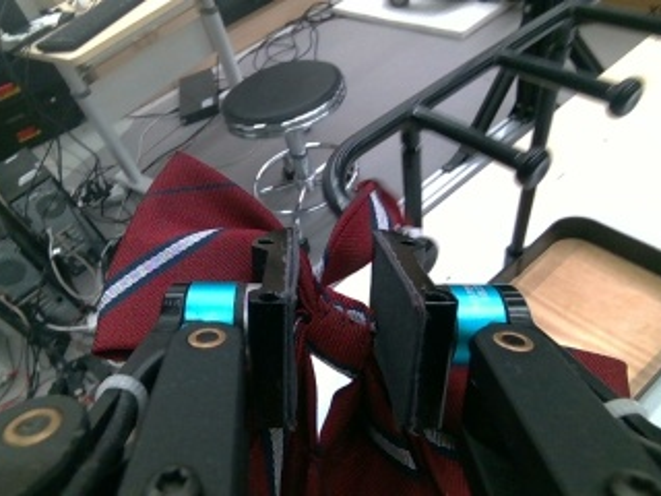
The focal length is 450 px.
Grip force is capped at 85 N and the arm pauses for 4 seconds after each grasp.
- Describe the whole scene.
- A gripper with black jaws and bright blue parts is at a piece of dark red cloth with white and navy markings, bunched up in the middle. Beyond it are a black rack with pegs and a dark-rimmed tray on a white surface. In the background there is a round black stool on a grey floor, with desks, loose cables and computer equipment around it.
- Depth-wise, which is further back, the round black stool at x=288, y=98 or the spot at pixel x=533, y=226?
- The round black stool at x=288, y=98.
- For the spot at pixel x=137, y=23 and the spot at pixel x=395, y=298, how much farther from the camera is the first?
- 94.4 centimeters.
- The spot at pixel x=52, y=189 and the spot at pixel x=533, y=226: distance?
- 134.3 centimeters.
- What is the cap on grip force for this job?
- 85 N
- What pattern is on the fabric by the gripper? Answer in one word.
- Striped
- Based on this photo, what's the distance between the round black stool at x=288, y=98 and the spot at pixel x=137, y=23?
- 40.4 centimeters.
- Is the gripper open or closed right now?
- The gripper is partly open, with a gap between its two jaws.
